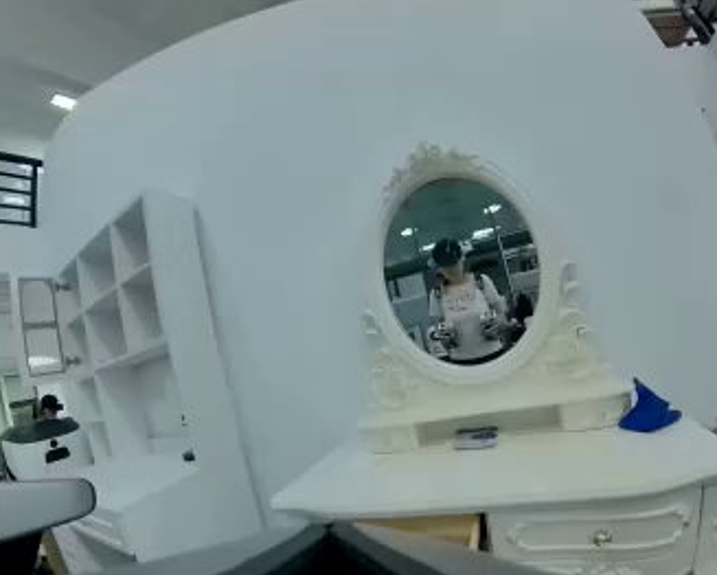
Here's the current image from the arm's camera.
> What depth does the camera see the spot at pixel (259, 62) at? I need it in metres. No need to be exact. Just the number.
1.4
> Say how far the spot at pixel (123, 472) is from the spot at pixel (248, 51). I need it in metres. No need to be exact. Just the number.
2.0
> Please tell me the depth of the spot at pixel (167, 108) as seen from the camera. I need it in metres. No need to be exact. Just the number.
1.6
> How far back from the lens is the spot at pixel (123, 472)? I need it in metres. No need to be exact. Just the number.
1.1
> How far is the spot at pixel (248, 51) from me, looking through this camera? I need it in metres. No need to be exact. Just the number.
1.4
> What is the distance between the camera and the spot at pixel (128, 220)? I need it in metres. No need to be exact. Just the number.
1.3
